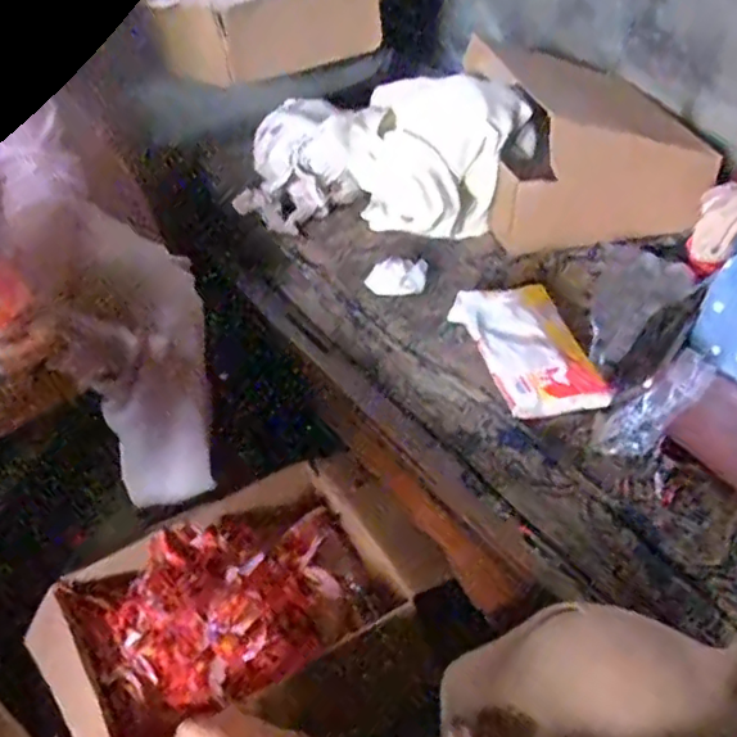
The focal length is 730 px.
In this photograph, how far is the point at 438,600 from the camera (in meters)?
0.772

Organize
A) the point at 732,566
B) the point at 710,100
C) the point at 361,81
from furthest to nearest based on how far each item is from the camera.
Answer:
1. the point at 361,81
2. the point at 710,100
3. the point at 732,566

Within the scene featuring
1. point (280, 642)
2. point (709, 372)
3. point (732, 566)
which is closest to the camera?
point (732, 566)

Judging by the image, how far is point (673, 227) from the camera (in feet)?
2.732

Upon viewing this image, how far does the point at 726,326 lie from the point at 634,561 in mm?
239

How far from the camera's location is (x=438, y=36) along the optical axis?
117.6cm

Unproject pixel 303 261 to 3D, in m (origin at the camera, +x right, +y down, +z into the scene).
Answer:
(-0.079, -0.131, 0.895)

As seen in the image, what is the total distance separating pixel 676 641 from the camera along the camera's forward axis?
0.400 metres

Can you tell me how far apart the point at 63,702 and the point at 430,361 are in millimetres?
528

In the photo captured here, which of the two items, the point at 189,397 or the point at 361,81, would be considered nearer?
the point at 189,397

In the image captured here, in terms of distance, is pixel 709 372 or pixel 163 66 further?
pixel 163 66

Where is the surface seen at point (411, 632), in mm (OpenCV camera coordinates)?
(46, 283, 787)

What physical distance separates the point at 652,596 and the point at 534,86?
78.7 cm

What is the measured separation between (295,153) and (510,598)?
570mm

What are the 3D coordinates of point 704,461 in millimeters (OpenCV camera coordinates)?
(292, 81, 638)

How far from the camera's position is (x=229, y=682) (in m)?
0.755

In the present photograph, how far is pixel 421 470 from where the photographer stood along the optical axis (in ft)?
2.509

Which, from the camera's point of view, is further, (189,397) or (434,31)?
(434,31)

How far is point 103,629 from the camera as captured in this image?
31.62 inches

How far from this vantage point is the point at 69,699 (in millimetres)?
767

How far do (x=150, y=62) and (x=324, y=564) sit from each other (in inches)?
26.26

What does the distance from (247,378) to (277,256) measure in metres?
0.156

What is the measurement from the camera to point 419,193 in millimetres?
829
